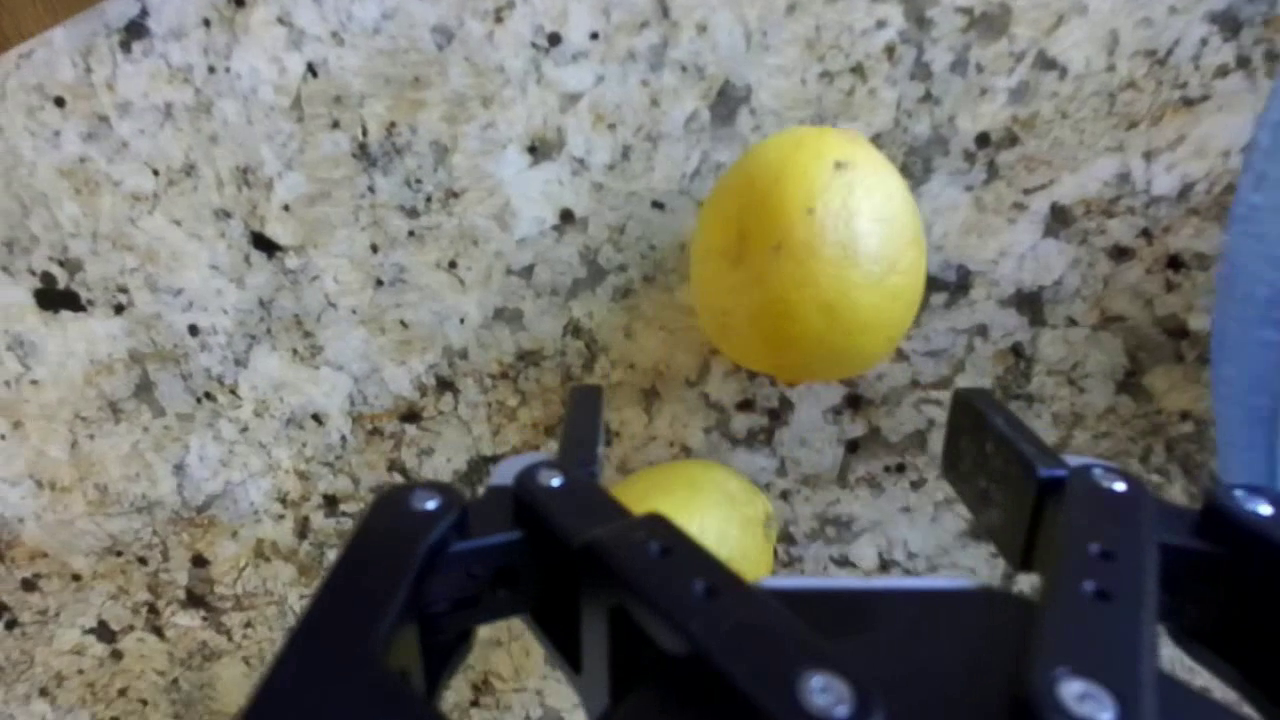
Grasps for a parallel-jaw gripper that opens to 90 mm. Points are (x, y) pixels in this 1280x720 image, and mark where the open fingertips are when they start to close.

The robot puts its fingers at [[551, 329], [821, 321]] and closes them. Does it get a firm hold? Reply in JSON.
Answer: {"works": false, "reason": "finger_hits_object"}

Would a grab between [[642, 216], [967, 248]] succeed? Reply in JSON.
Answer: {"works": true}

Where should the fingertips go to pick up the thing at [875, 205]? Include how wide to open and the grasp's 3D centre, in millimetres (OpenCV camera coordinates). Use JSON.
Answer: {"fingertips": [[665, 331], [943, 163]], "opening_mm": 81, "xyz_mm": [39, -29, 190]}

